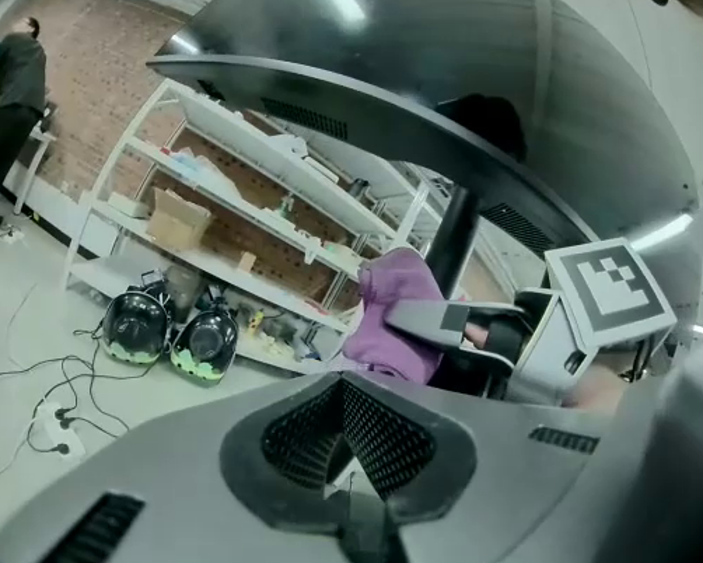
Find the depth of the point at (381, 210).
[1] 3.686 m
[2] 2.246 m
2
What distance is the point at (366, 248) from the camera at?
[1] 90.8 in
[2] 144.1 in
1
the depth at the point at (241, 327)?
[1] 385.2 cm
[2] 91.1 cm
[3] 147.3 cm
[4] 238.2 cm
3
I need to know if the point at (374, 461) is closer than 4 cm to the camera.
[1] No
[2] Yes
1
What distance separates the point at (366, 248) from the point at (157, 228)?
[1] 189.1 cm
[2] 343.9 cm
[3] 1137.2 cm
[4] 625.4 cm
1
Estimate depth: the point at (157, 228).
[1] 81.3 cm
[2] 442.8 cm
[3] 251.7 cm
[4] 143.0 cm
1
